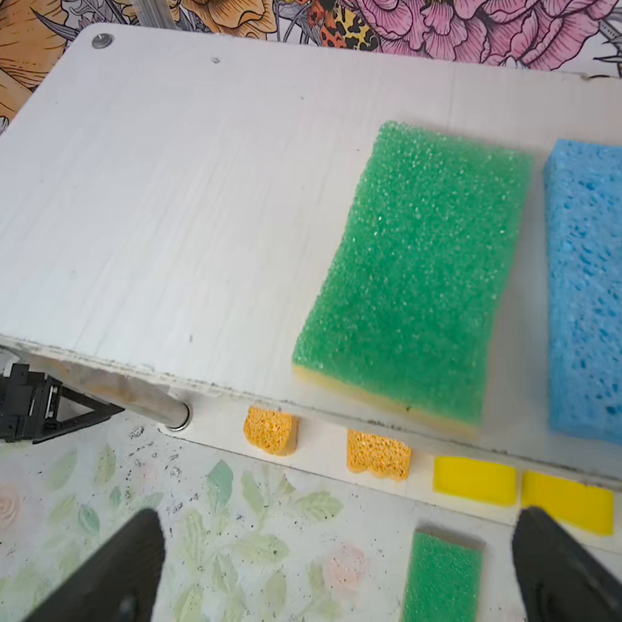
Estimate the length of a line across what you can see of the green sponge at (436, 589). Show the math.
Physical size ≈ 6.9 cm
Edges: (406, 585), (477, 596)
Size in pixels = √((477 − 406)² + (596 − 585)²) = 72 px
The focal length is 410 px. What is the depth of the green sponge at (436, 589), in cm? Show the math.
Distance = focal length × physical size ÷ size in pixels = 410 × 6.9 ÷ 72 = 39.3 cm
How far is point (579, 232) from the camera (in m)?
0.165
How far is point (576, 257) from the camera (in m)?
0.158
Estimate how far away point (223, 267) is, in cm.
18.2
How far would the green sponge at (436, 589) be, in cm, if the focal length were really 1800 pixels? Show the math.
Distance = focal length × physical size ÷ size in pixels = 1800 × 6.9 ÷ 72 = 172.5 cm
